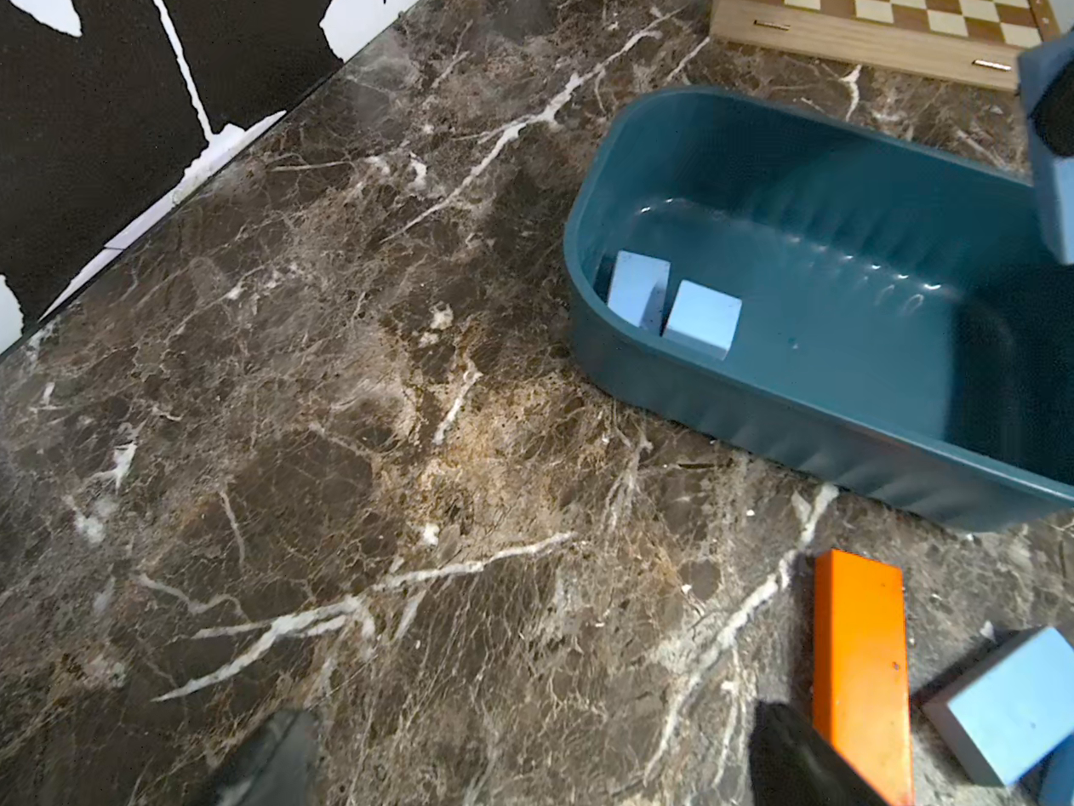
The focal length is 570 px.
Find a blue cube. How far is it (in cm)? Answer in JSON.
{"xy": [703, 322], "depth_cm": 26.8}
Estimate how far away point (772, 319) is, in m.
0.307
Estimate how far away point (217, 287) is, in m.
0.304
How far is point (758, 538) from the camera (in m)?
0.253
